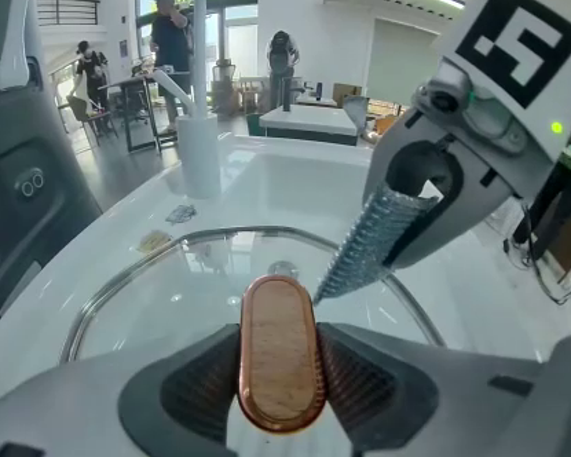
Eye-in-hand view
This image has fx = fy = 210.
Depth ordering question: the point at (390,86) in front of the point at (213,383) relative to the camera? No
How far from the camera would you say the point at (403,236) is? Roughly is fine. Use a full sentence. The point at (403,236) has a depth from the camera of 14 centimetres.
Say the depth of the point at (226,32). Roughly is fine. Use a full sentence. The point at (226,32) appears at a camera distance of 313 centimetres.
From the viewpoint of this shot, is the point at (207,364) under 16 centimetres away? Yes
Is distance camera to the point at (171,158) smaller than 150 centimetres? No
